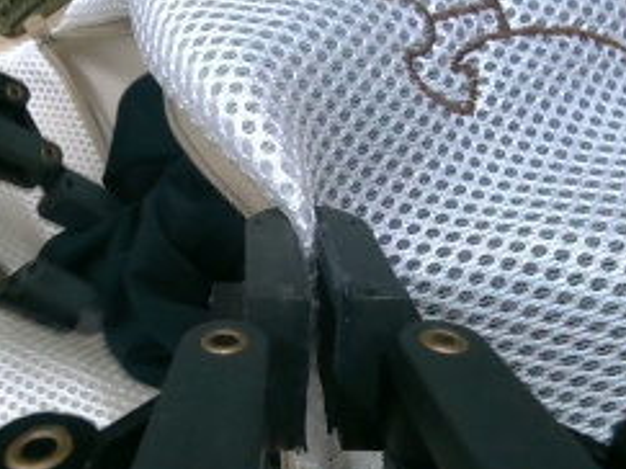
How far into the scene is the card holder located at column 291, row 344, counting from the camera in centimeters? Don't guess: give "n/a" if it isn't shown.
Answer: n/a
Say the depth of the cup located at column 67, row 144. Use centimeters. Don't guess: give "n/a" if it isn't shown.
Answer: n/a
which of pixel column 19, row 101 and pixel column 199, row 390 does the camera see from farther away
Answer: pixel column 19, row 101
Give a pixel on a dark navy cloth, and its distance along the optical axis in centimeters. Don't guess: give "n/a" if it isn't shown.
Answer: column 158, row 230, 16.6cm
